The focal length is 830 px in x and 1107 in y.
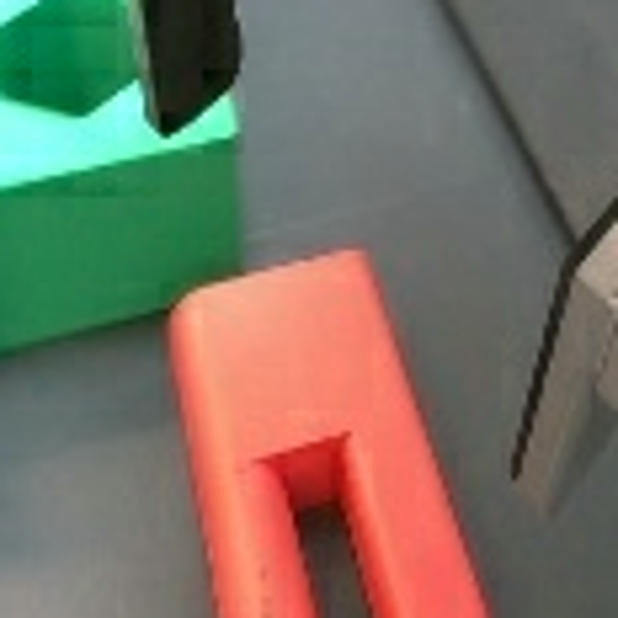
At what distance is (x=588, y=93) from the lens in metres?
0.296

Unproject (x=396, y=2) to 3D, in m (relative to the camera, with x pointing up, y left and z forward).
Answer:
(0.099, -0.038, 0.371)

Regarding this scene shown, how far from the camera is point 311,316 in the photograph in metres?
0.244

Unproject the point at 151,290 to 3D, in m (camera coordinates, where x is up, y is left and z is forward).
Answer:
(0.004, 0.051, 0.270)

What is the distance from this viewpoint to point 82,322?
0.880 feet

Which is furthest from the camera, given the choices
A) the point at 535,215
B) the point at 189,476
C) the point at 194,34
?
the point at 535,215

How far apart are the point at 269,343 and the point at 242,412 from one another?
2.0 centimetres

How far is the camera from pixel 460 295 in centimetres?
28.2

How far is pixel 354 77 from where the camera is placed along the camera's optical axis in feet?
1.124

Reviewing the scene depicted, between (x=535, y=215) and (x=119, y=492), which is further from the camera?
(x=535, y=215)

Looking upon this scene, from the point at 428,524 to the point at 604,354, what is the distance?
0.103 m

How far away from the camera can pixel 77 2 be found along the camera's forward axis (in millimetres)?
284

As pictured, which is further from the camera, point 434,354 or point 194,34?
point 434,354

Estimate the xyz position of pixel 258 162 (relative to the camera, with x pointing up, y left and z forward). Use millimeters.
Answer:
(41, 19, 316)

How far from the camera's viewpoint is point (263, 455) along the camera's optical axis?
21.9 centimetres

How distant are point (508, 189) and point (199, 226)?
11.9 centimetres

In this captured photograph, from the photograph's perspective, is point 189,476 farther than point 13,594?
Yes

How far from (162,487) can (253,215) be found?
90mm

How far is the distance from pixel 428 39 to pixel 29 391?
0.651 ft

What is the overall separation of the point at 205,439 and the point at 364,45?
177mm

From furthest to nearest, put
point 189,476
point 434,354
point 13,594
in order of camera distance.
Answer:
point 434,354 → point 189,476 → point 13,594

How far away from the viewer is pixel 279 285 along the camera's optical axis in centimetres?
25.0

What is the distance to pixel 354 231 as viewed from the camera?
11.71 inches
